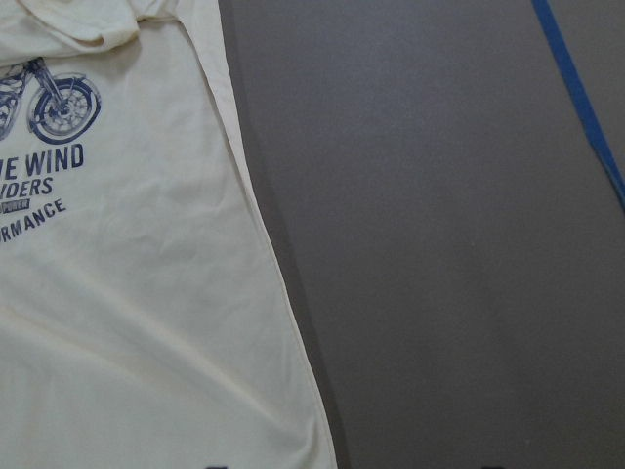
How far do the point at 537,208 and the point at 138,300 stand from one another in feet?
0.767

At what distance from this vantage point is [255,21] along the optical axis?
318 millimetres

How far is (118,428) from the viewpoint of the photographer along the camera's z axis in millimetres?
240

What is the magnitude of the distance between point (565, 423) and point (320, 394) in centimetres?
12.2

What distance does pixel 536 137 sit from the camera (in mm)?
269

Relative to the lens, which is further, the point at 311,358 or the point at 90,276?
the point at 90,276

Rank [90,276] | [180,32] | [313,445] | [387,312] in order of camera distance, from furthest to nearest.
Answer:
[180,32], [90,276], [387,312], [313,445]

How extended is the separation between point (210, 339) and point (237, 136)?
0.126 m

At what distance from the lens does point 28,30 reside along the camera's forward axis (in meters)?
0.322

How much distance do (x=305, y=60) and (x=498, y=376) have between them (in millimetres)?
226

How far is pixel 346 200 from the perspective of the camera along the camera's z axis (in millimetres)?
269

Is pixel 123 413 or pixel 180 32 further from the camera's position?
pixel 180 32

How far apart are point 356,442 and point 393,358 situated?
46 mm

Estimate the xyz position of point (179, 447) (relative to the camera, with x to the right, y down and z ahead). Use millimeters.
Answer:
(-70, 112, 234)

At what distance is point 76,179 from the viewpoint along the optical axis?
288 millimetres

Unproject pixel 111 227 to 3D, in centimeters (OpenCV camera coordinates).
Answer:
(-12.4, -0.4, 27.6)

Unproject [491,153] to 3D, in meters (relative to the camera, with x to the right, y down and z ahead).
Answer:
(0.106, -0.047, 0.269)

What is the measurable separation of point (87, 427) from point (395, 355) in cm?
16.9

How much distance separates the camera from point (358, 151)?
278 millimetres

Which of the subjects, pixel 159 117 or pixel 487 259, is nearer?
pixel 487 259

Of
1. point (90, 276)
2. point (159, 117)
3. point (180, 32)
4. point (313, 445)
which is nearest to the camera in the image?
point (313, 445)

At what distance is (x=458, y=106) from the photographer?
0.280m

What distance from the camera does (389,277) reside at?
0.252 meters
